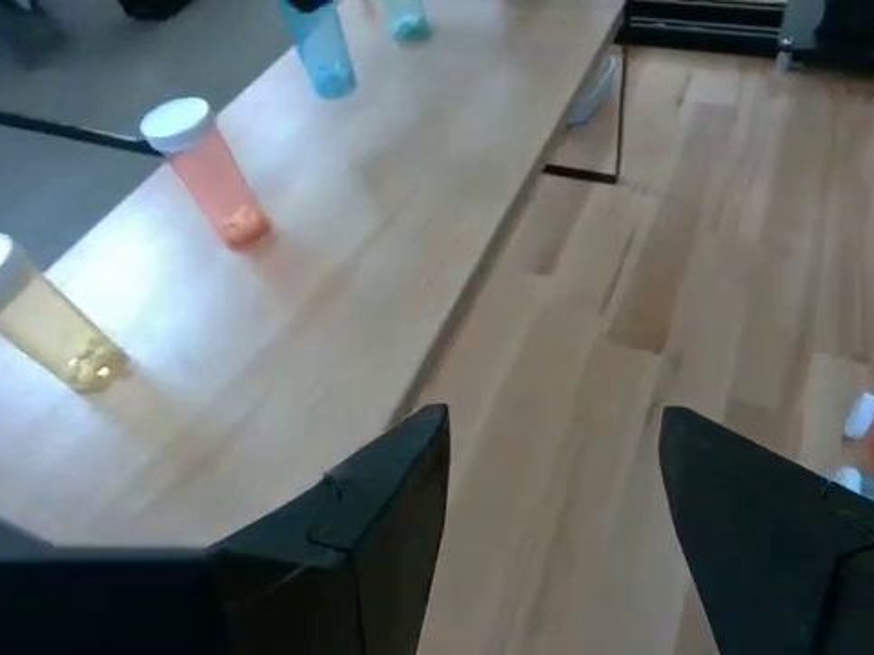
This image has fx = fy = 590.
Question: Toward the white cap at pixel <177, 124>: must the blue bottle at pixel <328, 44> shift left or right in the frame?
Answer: left

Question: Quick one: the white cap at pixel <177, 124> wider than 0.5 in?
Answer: Yes

